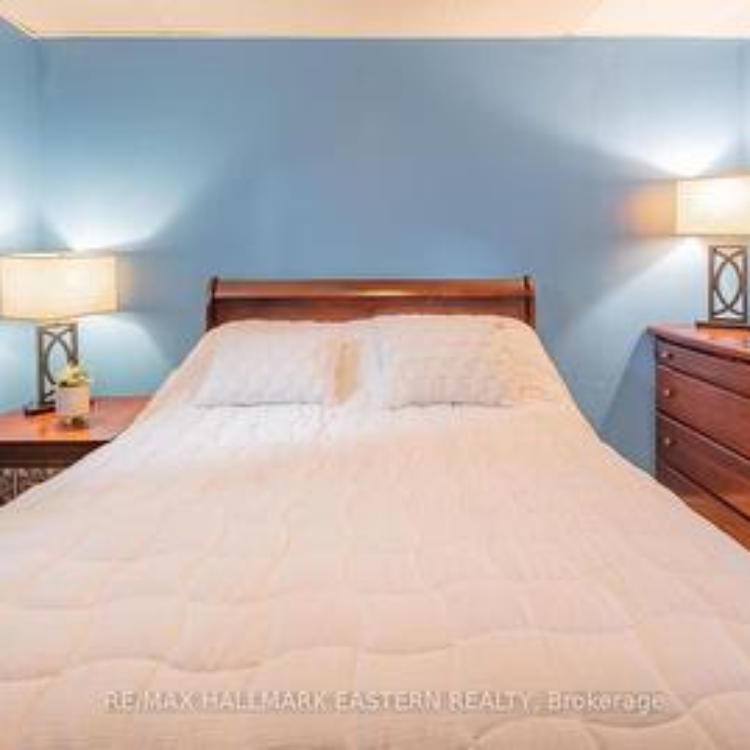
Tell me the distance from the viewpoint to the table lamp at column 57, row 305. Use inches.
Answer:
106.6 in
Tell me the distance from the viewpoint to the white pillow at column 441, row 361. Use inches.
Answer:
99.1 in
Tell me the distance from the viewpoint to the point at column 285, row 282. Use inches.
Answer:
122.2 in
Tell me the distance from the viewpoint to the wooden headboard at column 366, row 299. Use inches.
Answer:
120.1 in
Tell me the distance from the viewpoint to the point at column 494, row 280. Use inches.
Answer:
122.1 in
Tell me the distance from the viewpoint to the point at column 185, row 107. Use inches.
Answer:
121.3 in
